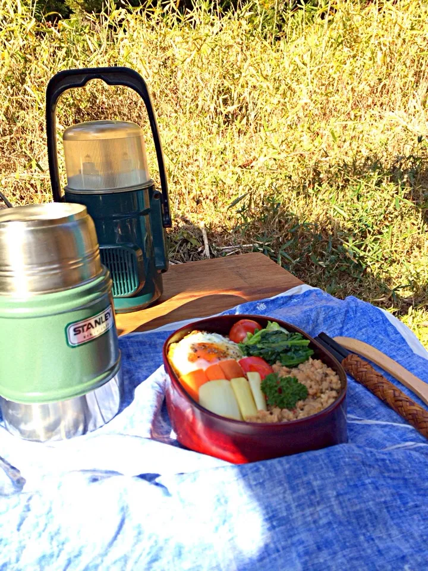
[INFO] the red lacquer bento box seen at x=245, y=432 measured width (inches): 6.2
